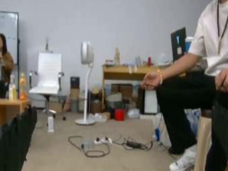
Of the spot at pixel 226,54 and the spot at pixel 162,100, the more remote from the camera is the spot at pixel 162,100.
Of the spot at pixel 39,47 and the spot at pixel 94,127, the more remote from the camera is the spot at pixel 39,47.
The camera's distance to the spot at pixel 75,0 comes out to 5.1 m.
